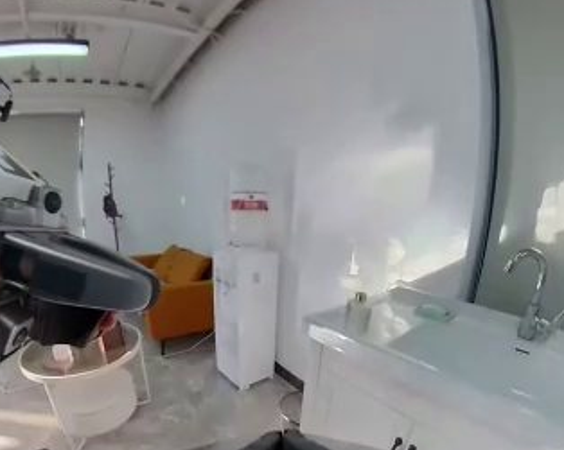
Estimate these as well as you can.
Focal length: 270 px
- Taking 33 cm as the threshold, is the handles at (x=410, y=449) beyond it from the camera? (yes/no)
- Yes
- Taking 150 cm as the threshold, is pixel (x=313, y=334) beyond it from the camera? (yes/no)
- No
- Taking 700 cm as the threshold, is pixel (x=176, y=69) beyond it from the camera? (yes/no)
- No
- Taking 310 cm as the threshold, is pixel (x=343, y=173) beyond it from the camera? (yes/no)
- No
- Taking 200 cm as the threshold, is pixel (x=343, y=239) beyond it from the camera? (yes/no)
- No
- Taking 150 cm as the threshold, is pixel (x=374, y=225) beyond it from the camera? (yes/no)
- No
